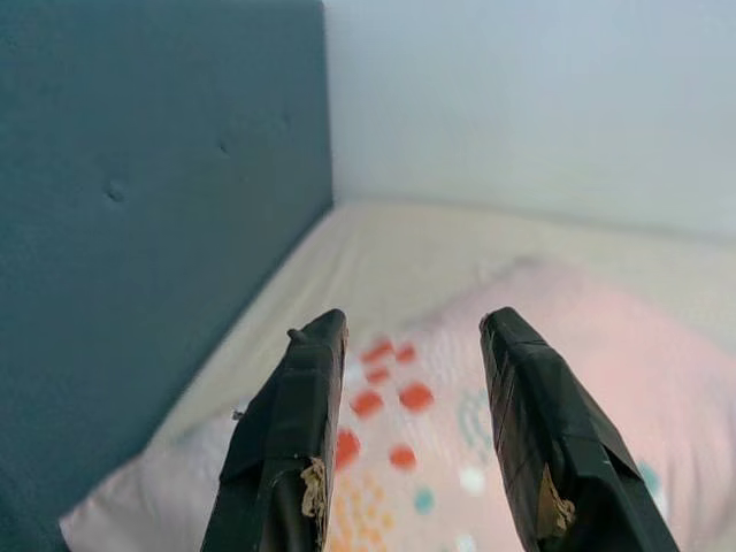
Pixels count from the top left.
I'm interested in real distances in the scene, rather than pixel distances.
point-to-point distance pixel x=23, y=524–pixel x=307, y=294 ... 489mm
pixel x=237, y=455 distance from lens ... 66mm
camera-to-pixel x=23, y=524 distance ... 455mm
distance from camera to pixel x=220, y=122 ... 666mm
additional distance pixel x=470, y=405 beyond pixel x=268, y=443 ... 333mm
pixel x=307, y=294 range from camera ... 838mm
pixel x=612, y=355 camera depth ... 452mm
